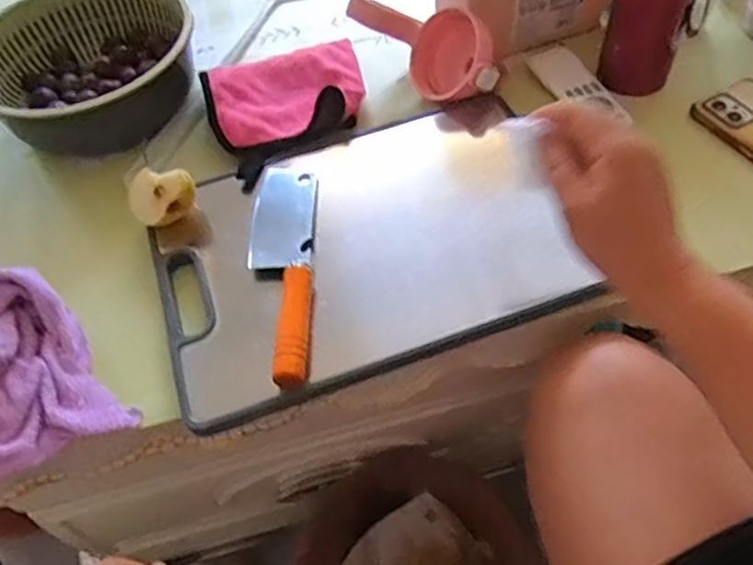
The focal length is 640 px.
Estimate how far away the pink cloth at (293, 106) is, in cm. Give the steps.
Edge pixels: (210, 126), (366, 88)
Real size: about 15.9 cm
Size in the image = sqrt((366 - 210)^2 + (126 - 88)^2) = 161 px
Depth = focal length * real size / size in the image = 640 * 15.9 / 161 = 63.2 cm
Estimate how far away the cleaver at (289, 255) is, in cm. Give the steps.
Edge pixels: (285, 167), (276, 384)
Real size: about 17.3 cm
Size in the image = sqrt((285 - 276)^2 + (384 - 167)^2) = 217 px
Depth = focal length * real size / size in the image = 640 * 17.3 / 217 = 51.0 cm
